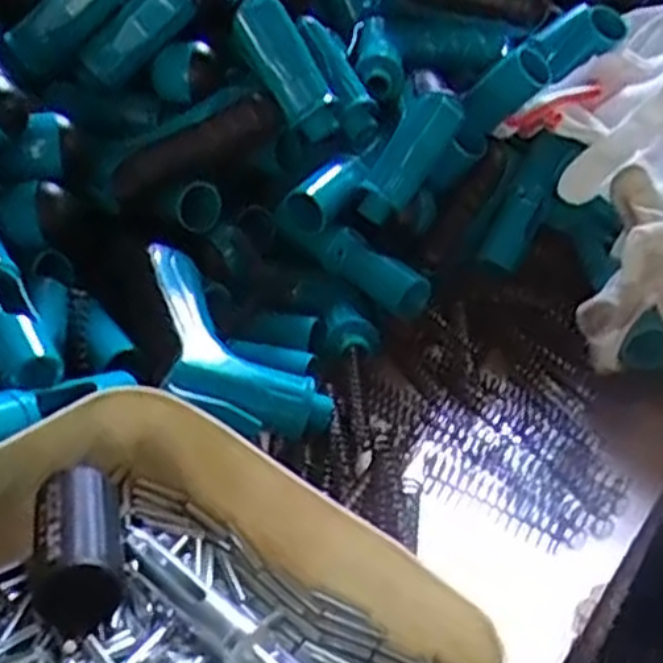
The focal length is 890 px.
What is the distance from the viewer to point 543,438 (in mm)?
470

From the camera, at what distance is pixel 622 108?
0.554 meters

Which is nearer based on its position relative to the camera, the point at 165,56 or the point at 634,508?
the point at 634,508

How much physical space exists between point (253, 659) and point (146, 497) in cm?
11.6

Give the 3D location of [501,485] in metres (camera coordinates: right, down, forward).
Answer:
(0.084, 0.077, 0.445)

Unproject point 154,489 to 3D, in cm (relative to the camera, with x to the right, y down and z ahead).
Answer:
(-8.2, 7.4, 41.6)

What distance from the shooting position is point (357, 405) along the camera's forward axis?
476 millimetres

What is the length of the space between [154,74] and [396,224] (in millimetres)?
171

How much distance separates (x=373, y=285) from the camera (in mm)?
529

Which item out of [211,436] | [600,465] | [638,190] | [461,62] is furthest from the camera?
[461,62]

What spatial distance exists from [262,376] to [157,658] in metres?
0.150

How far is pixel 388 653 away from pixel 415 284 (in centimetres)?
22.6

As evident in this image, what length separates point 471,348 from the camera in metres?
0.500

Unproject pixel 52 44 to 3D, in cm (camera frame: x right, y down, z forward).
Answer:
(-16.2, -16.7, 51.5)

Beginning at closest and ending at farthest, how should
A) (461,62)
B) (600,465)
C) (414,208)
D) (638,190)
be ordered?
1. (600,465)
2. (638,190)
3. (414,208)
4. (461,62)

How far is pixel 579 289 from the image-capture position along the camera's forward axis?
568mm

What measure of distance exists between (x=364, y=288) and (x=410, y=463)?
12.2 centimetres

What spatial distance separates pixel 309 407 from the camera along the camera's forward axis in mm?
438

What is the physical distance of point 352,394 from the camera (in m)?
0.483

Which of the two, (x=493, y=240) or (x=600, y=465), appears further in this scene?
(x=493, y=240)

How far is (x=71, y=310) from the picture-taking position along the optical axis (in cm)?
45.5

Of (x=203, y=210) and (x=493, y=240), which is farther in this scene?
(x=493, y=240)

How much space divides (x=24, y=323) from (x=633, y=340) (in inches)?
12.25
